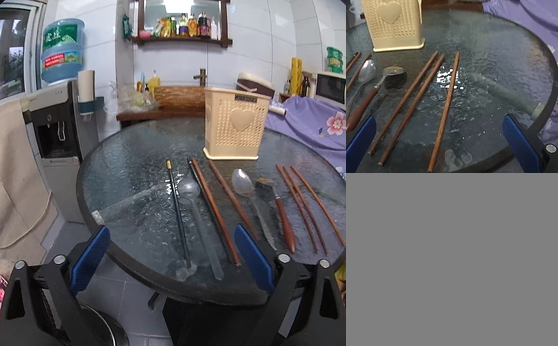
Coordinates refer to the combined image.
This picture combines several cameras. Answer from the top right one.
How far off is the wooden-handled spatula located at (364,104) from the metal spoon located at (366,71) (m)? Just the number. 0.089
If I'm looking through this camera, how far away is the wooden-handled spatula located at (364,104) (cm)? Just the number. 20.2
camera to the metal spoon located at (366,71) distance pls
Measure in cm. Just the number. 26.4
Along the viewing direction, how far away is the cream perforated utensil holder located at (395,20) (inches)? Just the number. 12.4
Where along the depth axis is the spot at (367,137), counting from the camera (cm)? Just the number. 9.2
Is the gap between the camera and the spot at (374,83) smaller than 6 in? no
